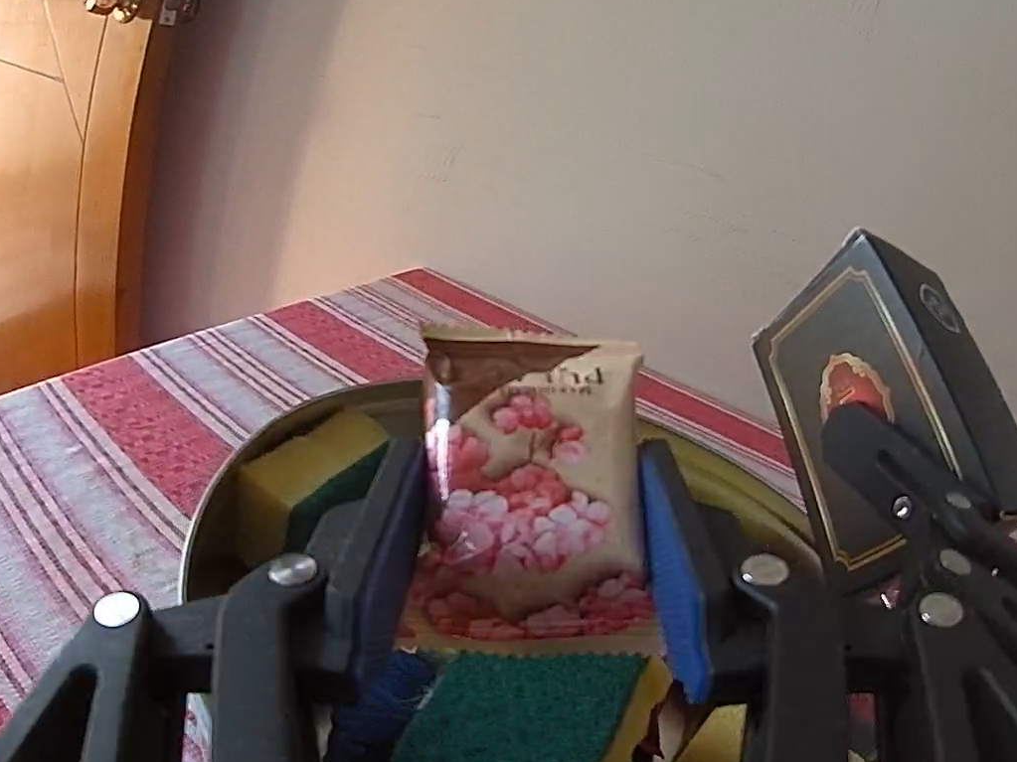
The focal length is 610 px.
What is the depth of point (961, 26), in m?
0.393
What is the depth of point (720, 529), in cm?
8.8
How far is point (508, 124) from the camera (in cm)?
57.5
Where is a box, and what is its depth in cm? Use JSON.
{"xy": [874, 333], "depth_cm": 14.5}
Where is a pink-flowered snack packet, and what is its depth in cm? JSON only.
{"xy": [532, 552], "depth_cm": 10.2}
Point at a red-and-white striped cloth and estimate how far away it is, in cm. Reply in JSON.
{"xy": [57, 522], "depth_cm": 18.4}
